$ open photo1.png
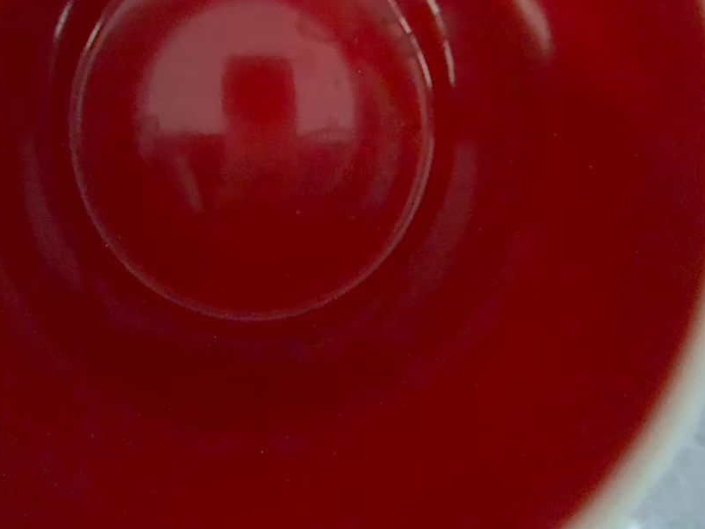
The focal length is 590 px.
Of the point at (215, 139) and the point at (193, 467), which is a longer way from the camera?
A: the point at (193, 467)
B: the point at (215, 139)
B

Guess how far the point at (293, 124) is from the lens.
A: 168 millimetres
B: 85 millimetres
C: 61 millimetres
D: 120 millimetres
D

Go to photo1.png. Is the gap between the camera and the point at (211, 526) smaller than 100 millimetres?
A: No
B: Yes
B

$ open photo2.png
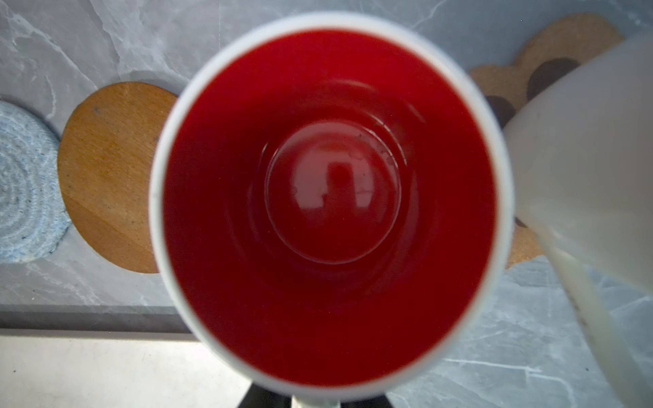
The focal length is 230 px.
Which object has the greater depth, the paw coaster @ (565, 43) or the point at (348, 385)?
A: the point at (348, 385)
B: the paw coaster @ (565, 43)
B

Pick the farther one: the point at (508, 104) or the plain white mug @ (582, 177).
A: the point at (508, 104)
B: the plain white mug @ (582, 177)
A

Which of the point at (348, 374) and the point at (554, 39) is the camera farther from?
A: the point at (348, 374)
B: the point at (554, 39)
B

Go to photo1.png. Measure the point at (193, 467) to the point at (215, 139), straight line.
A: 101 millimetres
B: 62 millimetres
B

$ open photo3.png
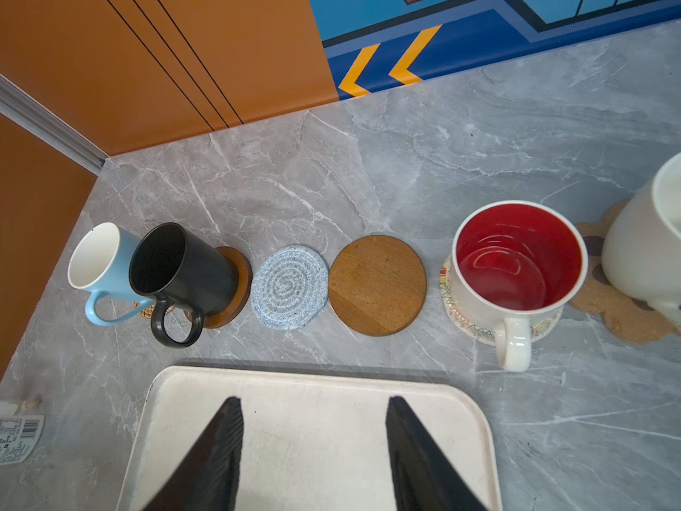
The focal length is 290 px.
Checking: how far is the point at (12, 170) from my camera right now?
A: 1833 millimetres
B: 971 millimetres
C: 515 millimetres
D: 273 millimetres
C

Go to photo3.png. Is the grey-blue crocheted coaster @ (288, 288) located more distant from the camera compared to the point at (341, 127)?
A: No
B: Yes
A

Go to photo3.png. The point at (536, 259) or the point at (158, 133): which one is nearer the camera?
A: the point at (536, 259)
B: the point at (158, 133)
A

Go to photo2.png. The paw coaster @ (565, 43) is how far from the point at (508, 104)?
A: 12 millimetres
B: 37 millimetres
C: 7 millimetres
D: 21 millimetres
B

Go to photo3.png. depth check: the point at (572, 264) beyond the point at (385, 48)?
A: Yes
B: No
B

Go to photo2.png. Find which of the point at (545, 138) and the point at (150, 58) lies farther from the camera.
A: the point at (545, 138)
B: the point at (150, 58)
B

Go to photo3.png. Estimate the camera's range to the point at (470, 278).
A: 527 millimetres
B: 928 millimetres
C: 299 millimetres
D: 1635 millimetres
C

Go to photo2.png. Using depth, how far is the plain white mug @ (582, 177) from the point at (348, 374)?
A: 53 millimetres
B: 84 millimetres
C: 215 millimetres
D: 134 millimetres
B

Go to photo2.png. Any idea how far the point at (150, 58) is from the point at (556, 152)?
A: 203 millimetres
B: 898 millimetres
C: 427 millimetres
A

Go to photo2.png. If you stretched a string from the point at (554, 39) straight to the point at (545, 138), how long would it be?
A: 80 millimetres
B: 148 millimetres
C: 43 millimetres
A

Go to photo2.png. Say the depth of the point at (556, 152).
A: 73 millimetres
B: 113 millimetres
A

